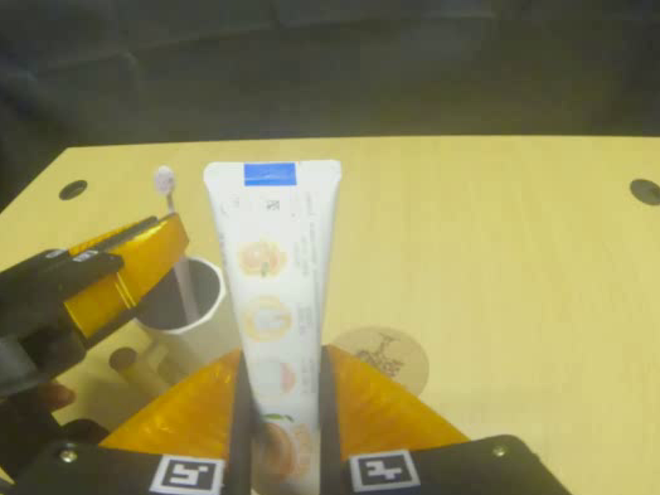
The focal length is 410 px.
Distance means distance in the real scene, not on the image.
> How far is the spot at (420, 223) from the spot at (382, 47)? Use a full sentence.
The spot at (420, 223) and the spot at (382, 47) sit about 12 inches from each other.
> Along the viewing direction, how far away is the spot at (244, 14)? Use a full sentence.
The image puts the spot at (244, 14) at a depth of 20 inches.
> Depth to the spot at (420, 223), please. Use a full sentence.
The range from the camera to the spot at (420, 223) is 17 inches.
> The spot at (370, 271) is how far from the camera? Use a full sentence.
The spot at (370, 271) sits 16 inches from the camera.
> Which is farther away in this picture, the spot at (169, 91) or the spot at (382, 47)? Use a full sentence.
Of the spot at (169, 91) and the spot at (382, 47), the more distant from the viewpoint is the spot at (169, 91).
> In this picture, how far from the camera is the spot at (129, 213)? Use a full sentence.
The estimated depth of the spot at (129, 213) from the camera is 20 inches.
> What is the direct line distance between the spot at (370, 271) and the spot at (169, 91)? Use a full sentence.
A straight line from the spot at (370, 271) to the spot at (169, 91) would be 21 inches long.
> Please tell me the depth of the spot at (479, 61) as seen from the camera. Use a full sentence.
The range from the camera to the spot at (479, 61) is 19 inches.
